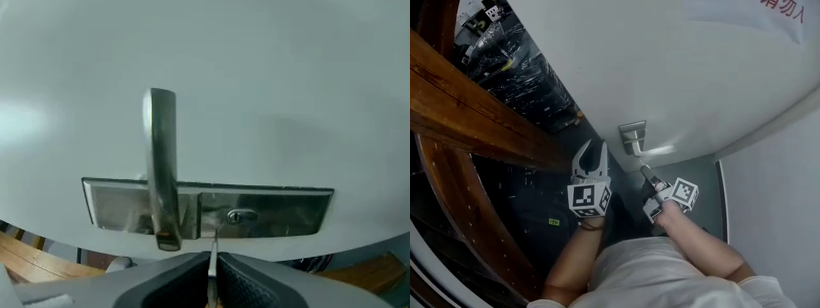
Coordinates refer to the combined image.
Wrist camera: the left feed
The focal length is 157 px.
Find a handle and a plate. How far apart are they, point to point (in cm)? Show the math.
Handle: pixel (161, 162), depth ≈ 10.2 cm
Plate: pixel (291, 211), depth ≈ 19.7 cm
Gap across the image ≈ 14.2 cm
Depth gap = 19.7 - 10.2 = 9.5 cm
Straight-line distance = sqrt(gap across the image^2 + depth gap^2) = sqrt(14.2^2 + 9.5^2) = 17.1 cm
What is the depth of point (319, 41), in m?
0.136
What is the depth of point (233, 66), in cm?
14.2
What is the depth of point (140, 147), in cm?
15.9
